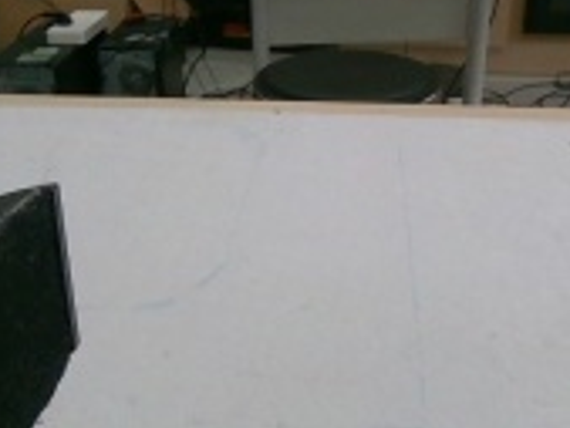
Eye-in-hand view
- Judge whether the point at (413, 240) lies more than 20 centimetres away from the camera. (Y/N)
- Y
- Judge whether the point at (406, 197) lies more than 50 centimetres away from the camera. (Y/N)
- N
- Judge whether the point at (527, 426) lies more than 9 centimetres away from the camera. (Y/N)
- Y
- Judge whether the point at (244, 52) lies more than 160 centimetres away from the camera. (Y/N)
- Y
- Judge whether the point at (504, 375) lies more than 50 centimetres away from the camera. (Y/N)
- N
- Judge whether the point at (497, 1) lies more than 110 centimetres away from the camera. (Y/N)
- Y
